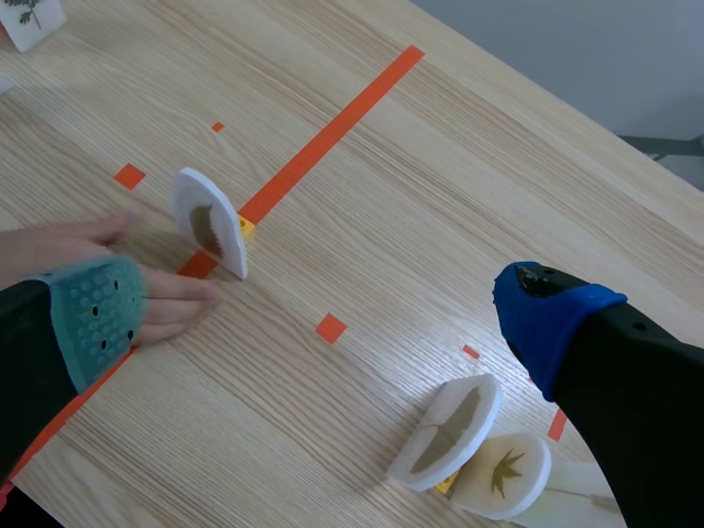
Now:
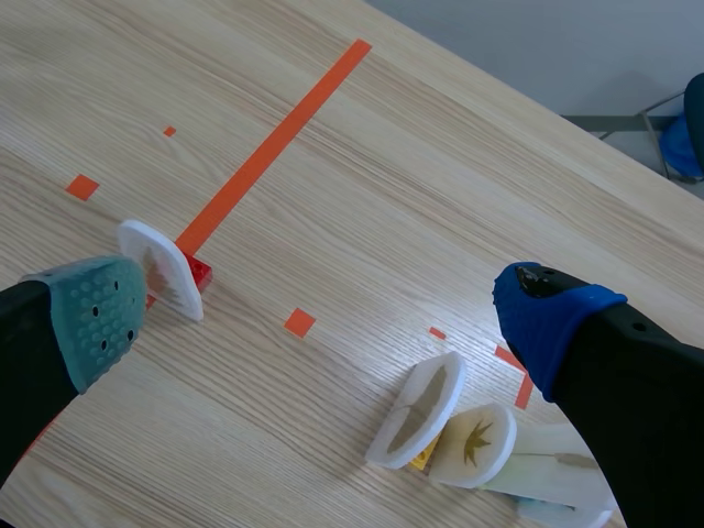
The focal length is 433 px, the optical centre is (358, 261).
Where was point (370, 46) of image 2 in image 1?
[422, 53]
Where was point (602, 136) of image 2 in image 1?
[656, 158]
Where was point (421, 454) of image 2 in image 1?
[447, 479]
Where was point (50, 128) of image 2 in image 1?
[104, 116]
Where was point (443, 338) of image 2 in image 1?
[477, 357]
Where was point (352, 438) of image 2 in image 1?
[374, 452]
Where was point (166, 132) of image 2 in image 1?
[214, 127]
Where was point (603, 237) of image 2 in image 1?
[654, 265]
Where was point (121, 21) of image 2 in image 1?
[180, 17]
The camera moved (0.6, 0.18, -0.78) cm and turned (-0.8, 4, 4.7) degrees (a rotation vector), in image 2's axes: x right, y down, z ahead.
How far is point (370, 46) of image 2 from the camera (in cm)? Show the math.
Match in image 1: (422, 53)
Lens distortion: small
With the camera's turn undone = (422, 53) rotated by (0.8, -4, -4.7) degrees = (374, 44)
Shift in x = 374 - 370 = 4 px, too small to triangulate
Depth by eye ≈ 50.1 cm
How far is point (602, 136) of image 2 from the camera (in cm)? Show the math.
Match in image 1: (656, 158)
Lens distortion: small
With the camera's turn undone = (656, 158) rotated by (0.8, -4, -4.7) degrees = (605, 134)
Shift in x = 605 - 602 = 3 px, too small to triangulate
Depth by eye ≈ 160.8 cm
